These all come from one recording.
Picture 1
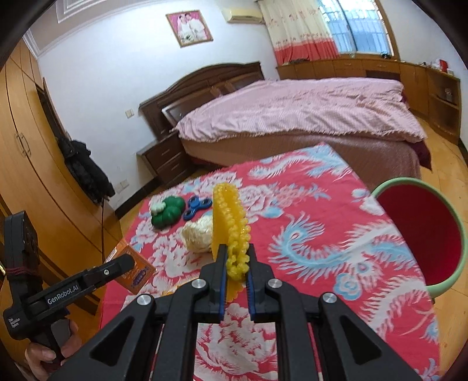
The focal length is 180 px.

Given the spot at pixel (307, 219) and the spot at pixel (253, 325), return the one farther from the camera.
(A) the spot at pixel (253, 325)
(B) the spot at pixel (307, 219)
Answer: B
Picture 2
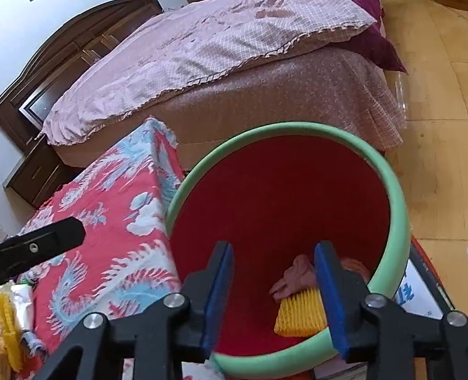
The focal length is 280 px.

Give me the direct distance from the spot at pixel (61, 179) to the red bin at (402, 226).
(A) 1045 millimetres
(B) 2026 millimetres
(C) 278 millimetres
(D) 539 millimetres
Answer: B
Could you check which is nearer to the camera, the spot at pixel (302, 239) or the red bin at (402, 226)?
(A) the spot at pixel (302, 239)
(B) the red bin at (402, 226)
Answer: B
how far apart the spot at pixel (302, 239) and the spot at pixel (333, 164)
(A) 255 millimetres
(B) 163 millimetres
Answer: B
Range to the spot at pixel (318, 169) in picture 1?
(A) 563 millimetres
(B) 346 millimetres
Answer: B
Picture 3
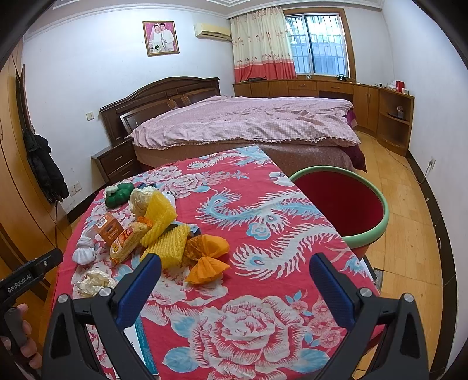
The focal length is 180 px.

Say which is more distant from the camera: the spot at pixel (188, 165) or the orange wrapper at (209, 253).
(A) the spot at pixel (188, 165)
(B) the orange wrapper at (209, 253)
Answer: A
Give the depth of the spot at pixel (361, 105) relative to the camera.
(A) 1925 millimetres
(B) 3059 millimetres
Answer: A
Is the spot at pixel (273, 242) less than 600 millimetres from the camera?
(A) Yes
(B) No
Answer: A
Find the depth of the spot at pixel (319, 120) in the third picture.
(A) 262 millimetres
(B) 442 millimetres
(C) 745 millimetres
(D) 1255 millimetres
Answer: C
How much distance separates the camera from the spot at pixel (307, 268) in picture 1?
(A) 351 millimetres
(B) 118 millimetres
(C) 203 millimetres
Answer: C
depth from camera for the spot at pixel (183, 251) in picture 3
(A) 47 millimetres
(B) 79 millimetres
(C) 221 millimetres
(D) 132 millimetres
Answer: C
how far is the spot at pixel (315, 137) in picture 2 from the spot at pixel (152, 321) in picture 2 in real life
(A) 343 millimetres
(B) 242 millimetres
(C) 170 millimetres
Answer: B
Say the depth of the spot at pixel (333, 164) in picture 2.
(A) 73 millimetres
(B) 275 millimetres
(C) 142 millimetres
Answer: B
